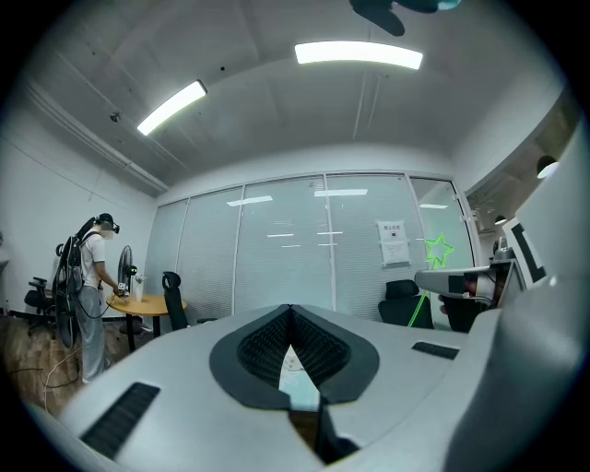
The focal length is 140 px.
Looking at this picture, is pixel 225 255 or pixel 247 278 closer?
pixel 247 278

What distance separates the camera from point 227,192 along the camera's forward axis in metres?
1.92

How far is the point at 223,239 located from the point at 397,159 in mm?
2664

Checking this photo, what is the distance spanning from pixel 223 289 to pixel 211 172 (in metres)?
1.94

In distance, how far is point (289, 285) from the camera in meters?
1.40

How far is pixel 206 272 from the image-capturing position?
1.62 meters

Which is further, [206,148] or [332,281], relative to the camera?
[206,148]

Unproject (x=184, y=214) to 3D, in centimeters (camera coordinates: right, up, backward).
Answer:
(-184.0, 36.7, -199.0)

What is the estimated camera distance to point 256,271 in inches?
59.18

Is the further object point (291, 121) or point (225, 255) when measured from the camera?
point (291, 121)

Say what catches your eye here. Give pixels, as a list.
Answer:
- star stick (440, 251)

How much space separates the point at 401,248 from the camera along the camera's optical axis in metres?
1.30

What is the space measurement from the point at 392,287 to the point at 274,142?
2.54 meters

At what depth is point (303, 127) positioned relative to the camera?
2005 millimetres

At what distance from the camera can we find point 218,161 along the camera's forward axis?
2.15 metres

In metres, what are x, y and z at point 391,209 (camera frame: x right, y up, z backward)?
(1.146, 0.311, -1.434)

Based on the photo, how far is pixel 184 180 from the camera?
7.339 ft

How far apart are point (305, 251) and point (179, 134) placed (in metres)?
3.31
